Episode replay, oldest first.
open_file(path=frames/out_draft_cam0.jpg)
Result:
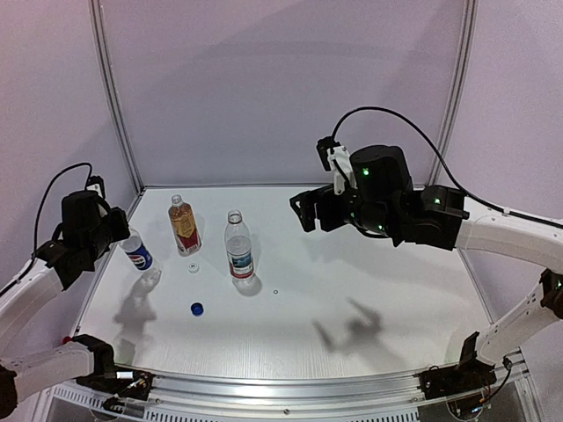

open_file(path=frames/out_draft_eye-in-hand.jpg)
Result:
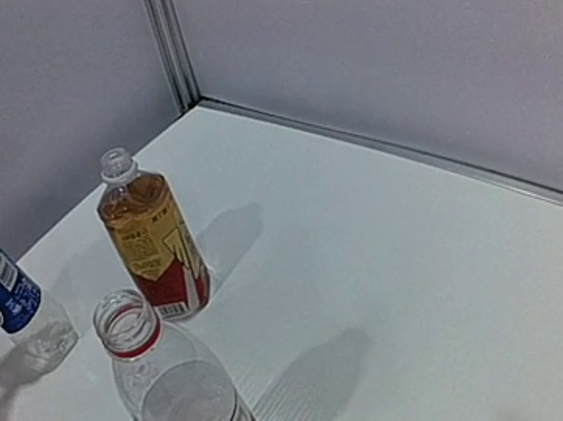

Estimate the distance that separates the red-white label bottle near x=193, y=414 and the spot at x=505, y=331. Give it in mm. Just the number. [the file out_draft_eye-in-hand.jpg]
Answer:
300
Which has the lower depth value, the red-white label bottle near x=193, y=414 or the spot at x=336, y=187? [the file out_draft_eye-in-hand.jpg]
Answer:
red-white label bottle near x=193, y=414
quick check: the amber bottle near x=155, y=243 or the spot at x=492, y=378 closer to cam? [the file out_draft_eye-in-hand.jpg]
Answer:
spot at x=492, y=378
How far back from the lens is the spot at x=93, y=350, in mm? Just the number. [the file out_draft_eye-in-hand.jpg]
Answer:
547
